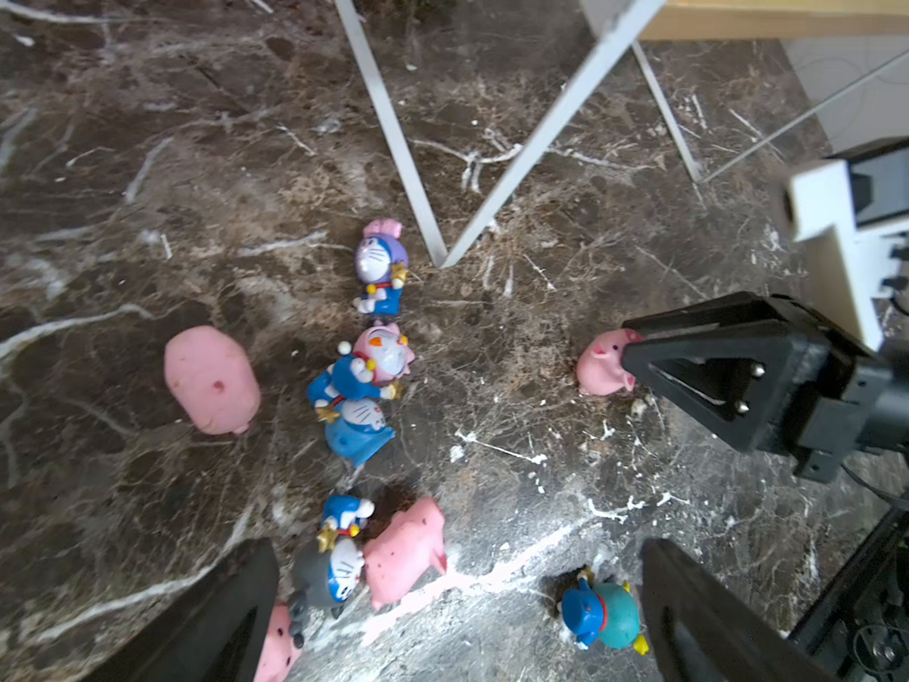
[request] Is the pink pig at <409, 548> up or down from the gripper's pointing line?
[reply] down
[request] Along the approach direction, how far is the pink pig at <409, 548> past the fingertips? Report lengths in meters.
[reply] 0.054
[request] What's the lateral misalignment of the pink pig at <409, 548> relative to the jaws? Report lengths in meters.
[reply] left 0.022
